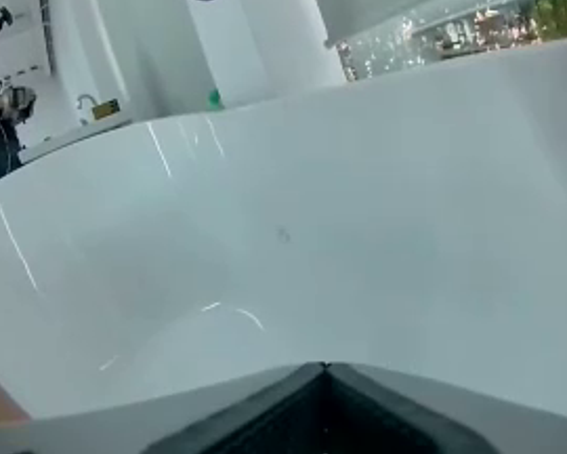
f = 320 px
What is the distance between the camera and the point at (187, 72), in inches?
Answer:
42.4 inches
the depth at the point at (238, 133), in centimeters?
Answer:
50.4 centimeters
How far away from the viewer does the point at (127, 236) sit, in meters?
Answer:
0.794 meters
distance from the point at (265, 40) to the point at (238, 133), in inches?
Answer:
7.1 inches
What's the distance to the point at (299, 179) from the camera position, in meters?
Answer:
0.427 meters
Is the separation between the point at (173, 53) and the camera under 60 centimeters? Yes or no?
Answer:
no
